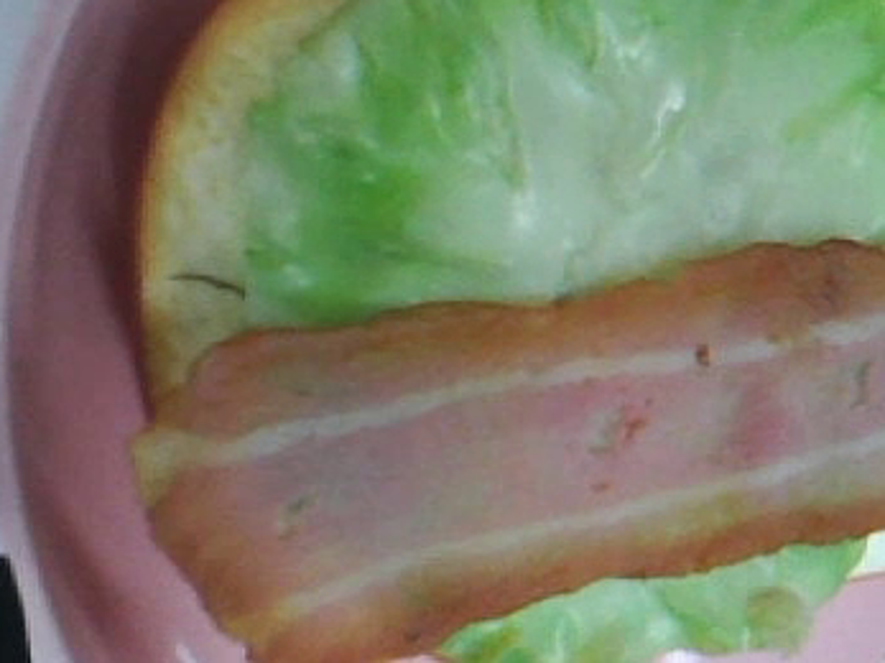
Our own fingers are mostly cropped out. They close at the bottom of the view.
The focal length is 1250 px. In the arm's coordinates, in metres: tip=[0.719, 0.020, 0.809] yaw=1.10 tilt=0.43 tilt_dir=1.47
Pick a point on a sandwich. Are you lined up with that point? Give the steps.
Sandwich: pixel (564, 248)
Spot straight below the gripper: (375, 484)
Error right in the image ≈ 0.027 m
Error up in the image ≈ 0.029 m
Image right, in the arm's axes = (cos(yaw), sin(yaw)) = (cos(1.10), sin(1.10)) = (0.454, 0.891)
Image up, in the arm's axes = (-sin(yaw), cos(yaw)) = (-0.891, 0.454)
Move = error right × image right + error up × image up = 0.027 × (0.454, 0.891) + 0.029 × (-0.891, 0.454) = (-0.014, 0.037) m
Target = tip + move = (0.719, 0.020) + (-0.014, 0.037) = (0.705, 0.057) m
Length of the move = √((-0.014)² + 0.037²) = 0.040 m
Lined up (within 0.02 m)? 0.040 ≥ 0.02, so no
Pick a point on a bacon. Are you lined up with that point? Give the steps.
Bacon: pixel (373, 488)
Spot straight below the gripper: (375, 484)
Error right in the image ≈ -0.001 m
Error up in the image ≈ 0.000 m
Image right, in the arm's axes = (cos(yaw), sin(yaw)) = (cos(1.10), sin(1.10)) = (0.454, 0.891)
Image up, in the arm's axes = (-sin(yaw), cos(yaw)) = (-0.891, 0.454)
Move = error right × image right + error up × image up = -0.001 × (0.454, 0.891) + 0.000 × (-0.891, 0.454) = (0.000, -0.001) m
Target = tip + move = (0.719, 0.020) + (0.000, -0.001) = (0.719, 0.019) m
Length of the move = √(0.000² + (-0.001)²) = 0.001 m
Lined up (within 0.02 m)? 0.001 < 0.02, so yes
